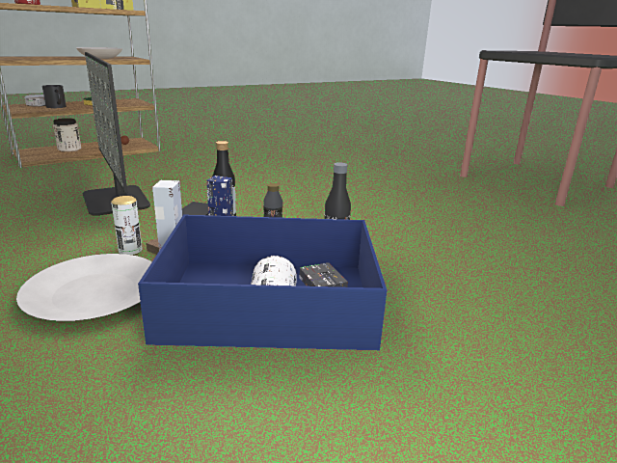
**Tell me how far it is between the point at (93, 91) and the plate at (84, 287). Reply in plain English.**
Somewhere around 0.74m.

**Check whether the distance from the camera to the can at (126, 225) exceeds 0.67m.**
yes

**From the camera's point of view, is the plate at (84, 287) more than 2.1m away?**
no

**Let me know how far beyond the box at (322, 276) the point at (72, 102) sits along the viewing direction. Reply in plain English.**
Around 0.94m deeper.

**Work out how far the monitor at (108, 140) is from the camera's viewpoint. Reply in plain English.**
Somewhere near 1.28m.

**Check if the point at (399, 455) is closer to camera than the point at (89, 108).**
yes

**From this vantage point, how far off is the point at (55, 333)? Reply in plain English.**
Somewhere near 0.80m.

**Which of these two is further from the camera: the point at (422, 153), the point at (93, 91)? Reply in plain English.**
It would be the point at (422, 153).

